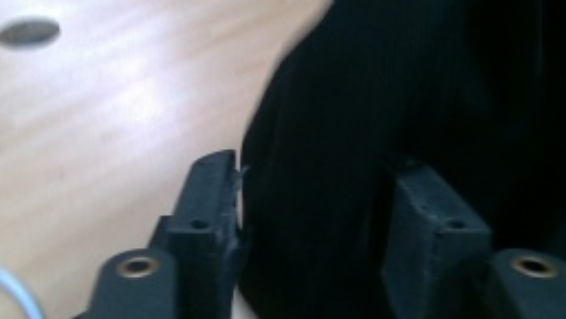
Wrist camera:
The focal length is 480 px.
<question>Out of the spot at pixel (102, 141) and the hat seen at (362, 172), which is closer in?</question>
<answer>The hat seen at (362, 172)</answer>
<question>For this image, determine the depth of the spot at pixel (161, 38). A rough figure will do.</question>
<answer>Roughly 38 cm</answer>
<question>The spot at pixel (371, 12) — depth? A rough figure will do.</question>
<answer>Roughly 9 cm</answer>
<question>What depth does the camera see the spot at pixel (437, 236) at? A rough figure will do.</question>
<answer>Roughly 7 cm</answer>
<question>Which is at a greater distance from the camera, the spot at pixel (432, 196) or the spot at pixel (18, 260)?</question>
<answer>The spot at pixel (18, 260)</answer>
